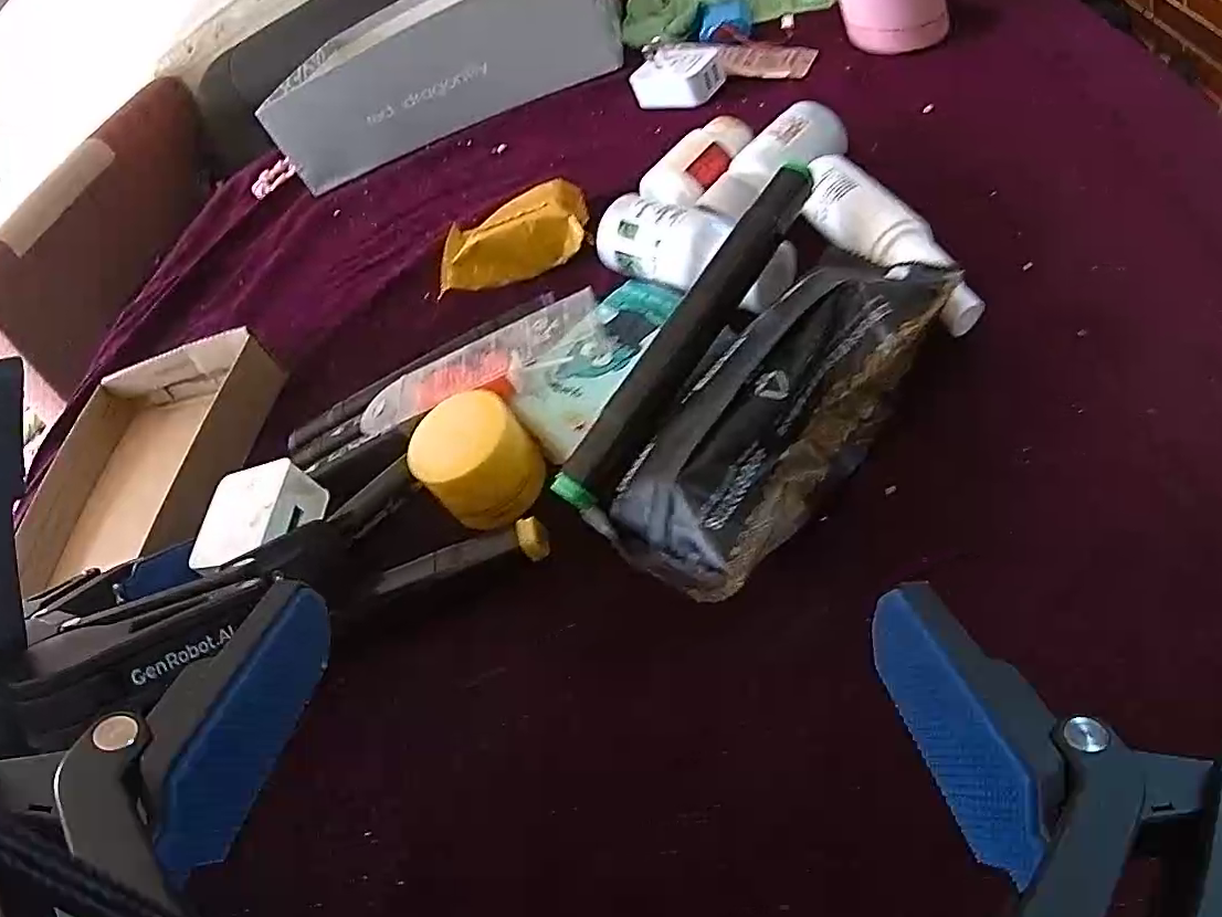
Sweeping your eyes across the image from left to right, which do you reach first, the black pouch or the grey shoebox?
The grey shoebox
Rotating the image by a half turn, which half holds the shallow cardboard box at <129, 485>, right or left?
Right
To avoid crossing, the arm entering from the image's left edge should take which object, the grey shoebox or the black pouch?
The grey shoebox
